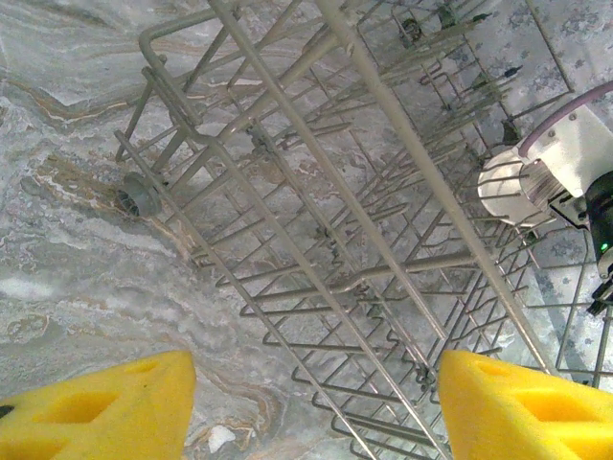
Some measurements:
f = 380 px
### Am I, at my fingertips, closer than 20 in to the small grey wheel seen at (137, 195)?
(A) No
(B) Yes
(B) Yes

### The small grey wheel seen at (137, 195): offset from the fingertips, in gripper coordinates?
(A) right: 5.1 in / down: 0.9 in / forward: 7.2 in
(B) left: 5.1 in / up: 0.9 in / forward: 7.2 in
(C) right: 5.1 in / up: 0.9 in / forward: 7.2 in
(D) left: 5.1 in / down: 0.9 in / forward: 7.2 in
(D) left: 5.1 in / down: 0.9 in / forward: 7.2 in

